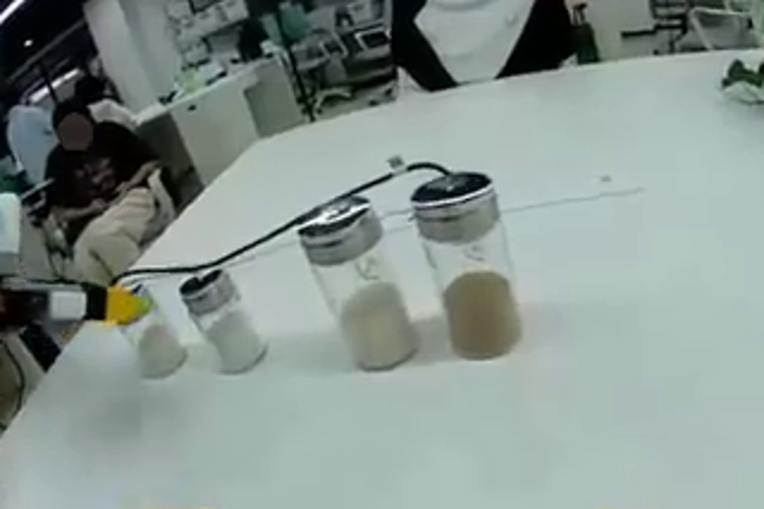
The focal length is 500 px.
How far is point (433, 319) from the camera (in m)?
0.411
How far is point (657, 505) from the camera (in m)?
0.225
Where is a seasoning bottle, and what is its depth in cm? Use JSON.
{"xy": [342, 235], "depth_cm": 32.1}
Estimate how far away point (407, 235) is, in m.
0.543
